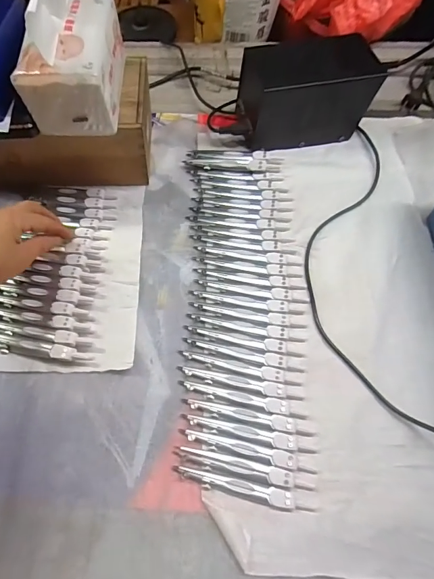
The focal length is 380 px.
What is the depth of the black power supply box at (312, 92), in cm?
52.1
